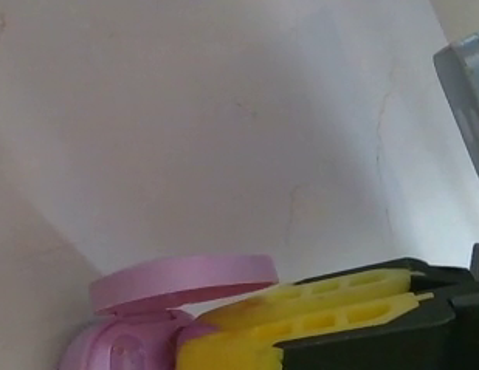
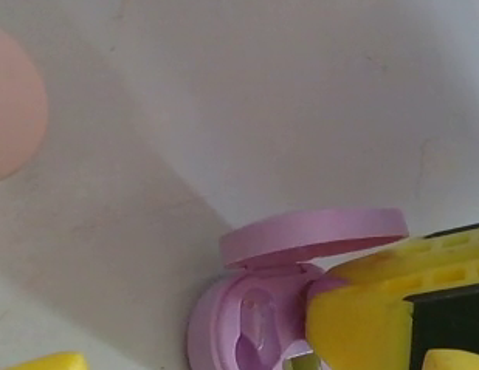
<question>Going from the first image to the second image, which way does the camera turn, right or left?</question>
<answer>left</answer>
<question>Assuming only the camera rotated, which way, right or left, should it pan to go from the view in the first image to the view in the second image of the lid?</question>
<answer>left</answer>
